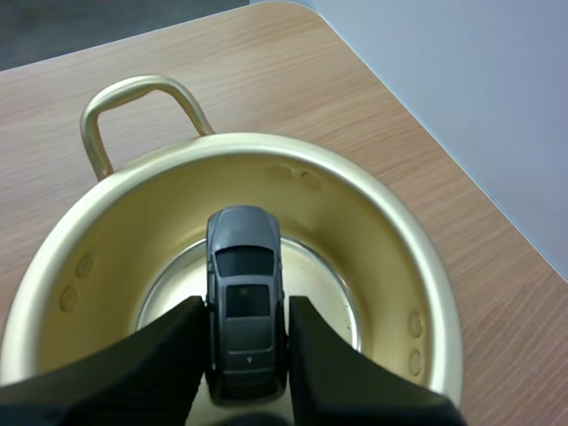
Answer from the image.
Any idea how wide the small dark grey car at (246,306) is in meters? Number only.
0.025
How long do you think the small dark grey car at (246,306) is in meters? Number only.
0.063
